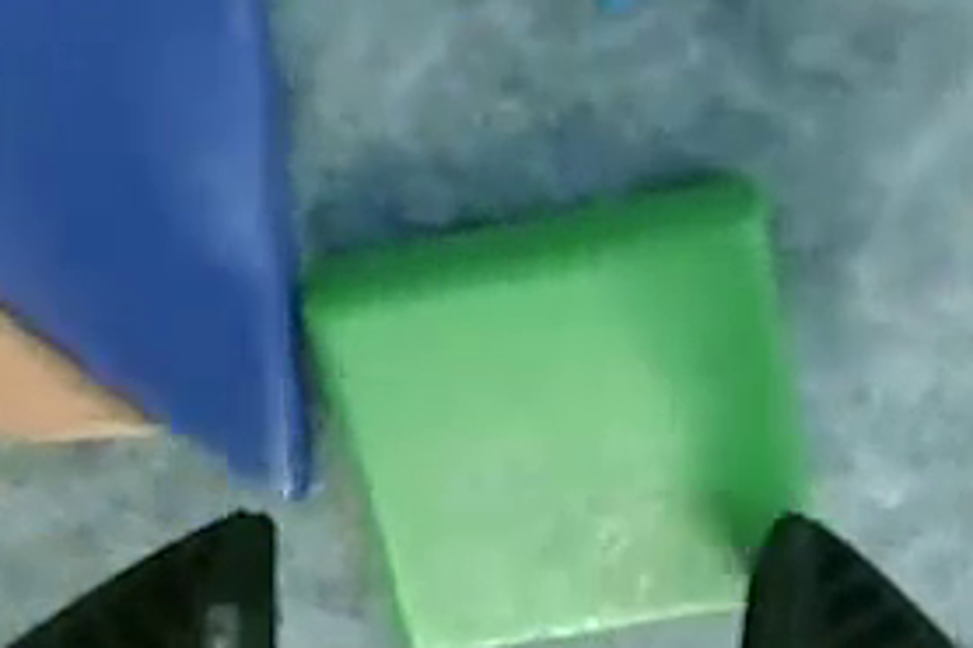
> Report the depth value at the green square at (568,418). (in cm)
It's roughly 12.1 centimetres from the lens.
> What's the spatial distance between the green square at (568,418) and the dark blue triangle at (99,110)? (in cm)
My estimate is 4.2 centimetres.
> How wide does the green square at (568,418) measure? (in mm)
About 34 millimetres across.
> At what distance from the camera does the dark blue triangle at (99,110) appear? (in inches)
4.4 inches.
